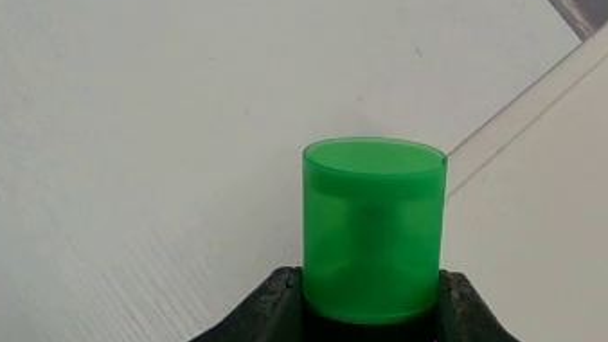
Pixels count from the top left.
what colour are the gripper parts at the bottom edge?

They're black.

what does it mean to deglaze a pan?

adding liquid to loosen the browned bits

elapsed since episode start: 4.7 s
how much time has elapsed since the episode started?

4.7 s

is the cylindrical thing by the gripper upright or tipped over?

looks upright

Tell me if the translucent green cap at [373, 229] is wider than 2.3 in. Write 1 for yes and 0 for no.

0

What's the end-to-end length of the translucent green cap at [373, 229]?

1.5 in

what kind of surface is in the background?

It's a plain, pale whitish surface with a few small dark marks.

